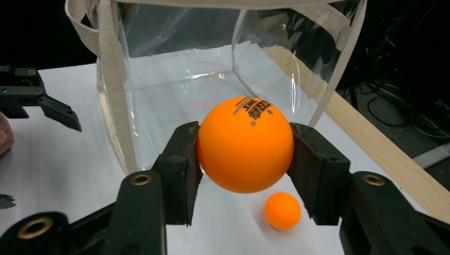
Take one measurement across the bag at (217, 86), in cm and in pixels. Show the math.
Physical span ≈ 33.5 cm
Opposite edges: (97, 86), (335, 86)
Span in pixels = 335 − 97 = 238 px
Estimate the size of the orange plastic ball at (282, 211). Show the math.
Physical span ≈ 3.9 cm
Opposite edges: (282, 192), (282, 230)
Span in pixels = 230 − 192 = 38 px
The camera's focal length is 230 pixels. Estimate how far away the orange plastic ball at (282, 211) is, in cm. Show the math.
Depth = focal length × physical span ÷ span in pixels = 230 × 3.9 ÷ 38 = 23.6 cm
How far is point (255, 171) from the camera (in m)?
0.072
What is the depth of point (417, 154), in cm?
128.3
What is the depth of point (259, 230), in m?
0.261
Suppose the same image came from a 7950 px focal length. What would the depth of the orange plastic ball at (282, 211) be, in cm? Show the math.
Depth = focal length × physical span ÷ span in pixels = 7950 × 3.9 ÷ 38 = 815.9 cm
